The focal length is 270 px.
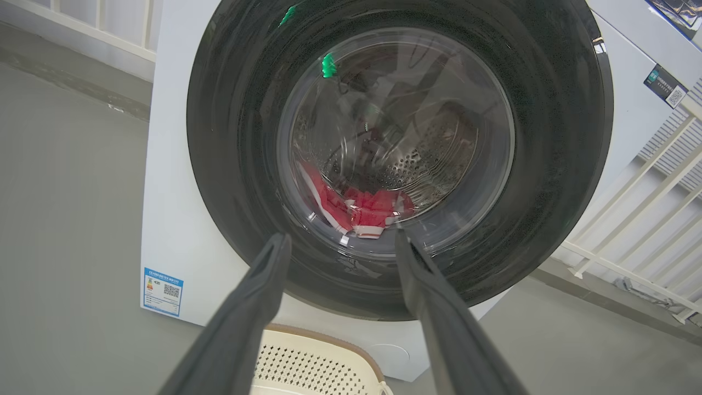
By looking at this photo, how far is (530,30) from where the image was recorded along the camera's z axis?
0.727ft

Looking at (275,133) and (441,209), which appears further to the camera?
(441,209)

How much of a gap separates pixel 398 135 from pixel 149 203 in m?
0.33

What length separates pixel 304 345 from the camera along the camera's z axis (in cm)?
43.7

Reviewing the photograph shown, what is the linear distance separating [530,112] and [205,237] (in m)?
0.42

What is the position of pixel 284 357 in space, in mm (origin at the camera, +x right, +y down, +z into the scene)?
(-107, 275, 440)

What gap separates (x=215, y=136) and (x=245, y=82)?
6.3 centimetres

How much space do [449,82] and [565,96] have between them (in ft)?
0.35

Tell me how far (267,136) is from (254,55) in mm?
82

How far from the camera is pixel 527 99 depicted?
0.857 ft

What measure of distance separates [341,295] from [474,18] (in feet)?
1.15

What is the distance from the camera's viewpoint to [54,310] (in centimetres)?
39.4

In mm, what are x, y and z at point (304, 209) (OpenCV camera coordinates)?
(-61, 25, 362)

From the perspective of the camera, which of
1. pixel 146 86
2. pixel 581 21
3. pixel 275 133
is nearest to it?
pixel 581 21

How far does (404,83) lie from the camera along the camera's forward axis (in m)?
0.30

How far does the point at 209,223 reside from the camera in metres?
0.35

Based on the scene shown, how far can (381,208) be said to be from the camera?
40.0 centimetres

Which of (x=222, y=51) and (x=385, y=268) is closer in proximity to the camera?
(x=222, y=51)

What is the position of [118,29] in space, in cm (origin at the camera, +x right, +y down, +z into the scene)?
(-73.0, -51.1, 81.1)

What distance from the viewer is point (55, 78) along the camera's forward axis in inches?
30.73

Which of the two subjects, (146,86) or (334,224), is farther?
(146,86)

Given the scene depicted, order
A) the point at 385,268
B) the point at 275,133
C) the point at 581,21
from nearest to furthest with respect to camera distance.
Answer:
the point at 581,21, the point at 275,133, the point at 385,268

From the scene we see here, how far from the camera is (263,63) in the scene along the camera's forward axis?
0.794 feet
